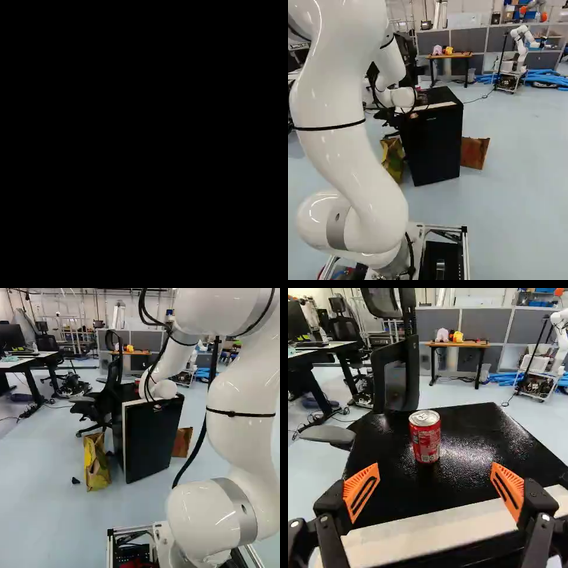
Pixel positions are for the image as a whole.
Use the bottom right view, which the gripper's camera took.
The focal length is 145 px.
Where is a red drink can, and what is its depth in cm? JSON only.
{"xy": [425, 437], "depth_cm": 25.7}
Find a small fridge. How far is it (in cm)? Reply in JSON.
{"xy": [464, 420], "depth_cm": 44.2}
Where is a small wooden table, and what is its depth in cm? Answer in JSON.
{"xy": [457, 344], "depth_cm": 224.1}
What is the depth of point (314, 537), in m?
0.10
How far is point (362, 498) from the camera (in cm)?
14.5
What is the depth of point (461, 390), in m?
2.71
